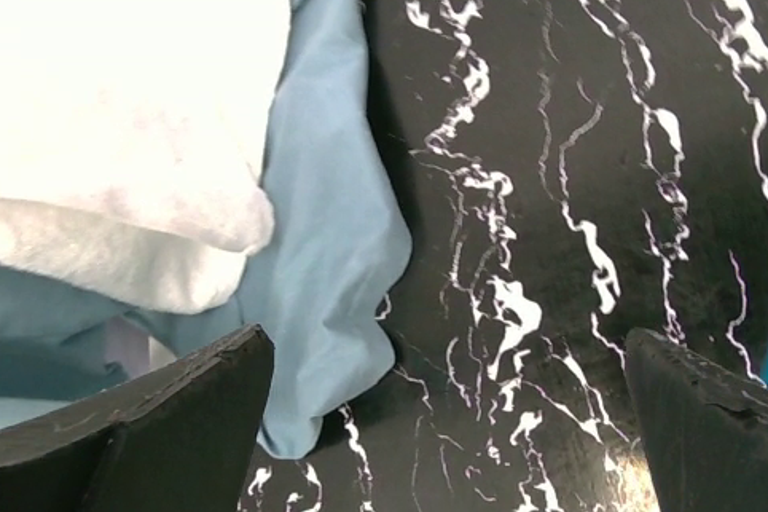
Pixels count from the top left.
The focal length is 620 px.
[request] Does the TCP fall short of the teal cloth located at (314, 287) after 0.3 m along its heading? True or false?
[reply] False.
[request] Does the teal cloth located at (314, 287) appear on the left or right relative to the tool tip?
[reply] left
